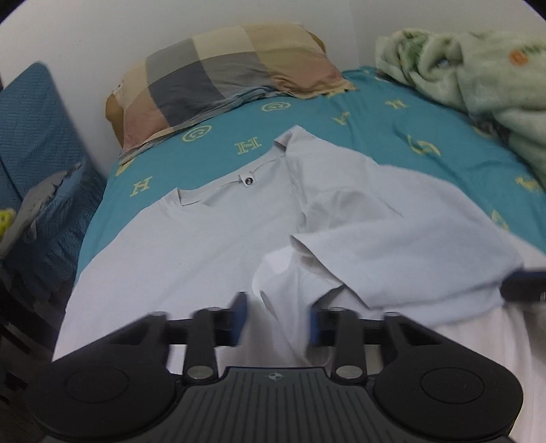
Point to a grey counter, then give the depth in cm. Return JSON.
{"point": null, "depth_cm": null}
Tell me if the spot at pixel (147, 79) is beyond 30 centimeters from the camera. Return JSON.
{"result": true}
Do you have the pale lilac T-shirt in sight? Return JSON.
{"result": true}
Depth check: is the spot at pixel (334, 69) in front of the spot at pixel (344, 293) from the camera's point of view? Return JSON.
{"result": false}
